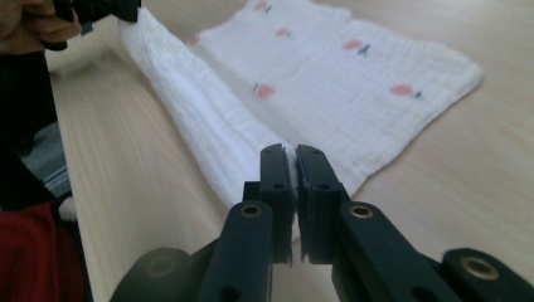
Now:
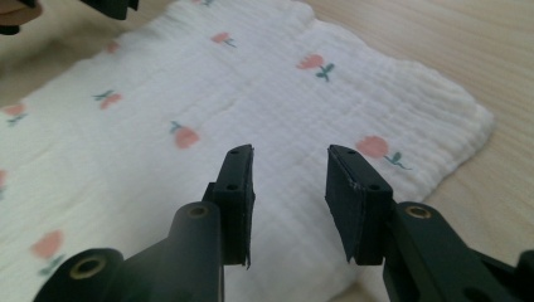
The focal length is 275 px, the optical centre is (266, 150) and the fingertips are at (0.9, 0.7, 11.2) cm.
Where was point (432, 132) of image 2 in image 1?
[442, 80]
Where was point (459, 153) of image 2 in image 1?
[461, 90]
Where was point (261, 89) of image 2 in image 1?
[317, 62]
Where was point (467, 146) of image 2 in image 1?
[465, 87]
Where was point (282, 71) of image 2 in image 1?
[331, 51]
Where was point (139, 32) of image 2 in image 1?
[215, 30]
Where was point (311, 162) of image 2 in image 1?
[360, 100]
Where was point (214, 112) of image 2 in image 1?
[285, 76]
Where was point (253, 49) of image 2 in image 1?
[308, 39]
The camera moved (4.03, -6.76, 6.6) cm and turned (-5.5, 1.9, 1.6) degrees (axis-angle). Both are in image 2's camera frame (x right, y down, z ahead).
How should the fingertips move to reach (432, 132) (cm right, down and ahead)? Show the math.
Match in image 1: (442, 80)
Lens distortion: small
Corrected for the turn = (442, 80) rotated by (5.5, -1.9, -1.6) degrees = (432, 48)
Shift in y = 48 − 132 = -84 px
Pixels from centre = 48 − 150 = -102 px
Depth = (focal length × move down − pixels from centre × move ahead) ÷ shift = (275 × (-6.76) − (-102) × 6.6) ÷ (-84) = (-1859 − (-673.2)) ÷ (-84) = -1185.8 ÷ (-84) = 14.1 cm
Right of the camera = (x − centre x) × depth ÷ focal length = (432 − 266) × 14.1 ÷ 275 = 8.5 cm
Down from the camera = (y − centre y) × depth ÷ focal length = (132 − 150) × 14.1 ÷ 275 = -0.9 cm
Offset = (right, down, depth) − fingertips = (8.5, -0.9, 14.1) − (0.9, 0.7, 11.2) = (7.6, -1.6, 2.9) cm
Between the fingers? no
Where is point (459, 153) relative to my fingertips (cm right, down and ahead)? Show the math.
Match in image 1: (461, 90)
Lens distortion: small
Corrected for the turn = (461, 90) rotated by (5.5, -1.9, -1.6) degrees = (450, 58)
Shift in y = 58 − 153 = -95 px
Pixels from centre = 58 − 150 = -92 px
Depth = (focal length × move down − pixels from centre × move ahead) ÷ shift = (275 × (-6.76) − (-92) × 6.6) ÷ (-95) = (-1859 − (-607.2)) ÷ (-95) = -1251.8 ÷ (-95) = 13.2 cm
Right of the camera = (x − centre x) × depth ÷ focal length = (459 − 266) × 13.2 ÷ 275 = 9.3 cm
Down from the camera = (y − centre y) × depth ÷ focal length = (153 − 150) × 13.2 ÷ 275 = 0.1 cm
Offset = (right, down, depth) − fingertips = (9.3, 0.1, 13.2) − (0.9, 0.7, 11.2) = (8.4, -0.6, 2.0) cm
Between the fingers? no
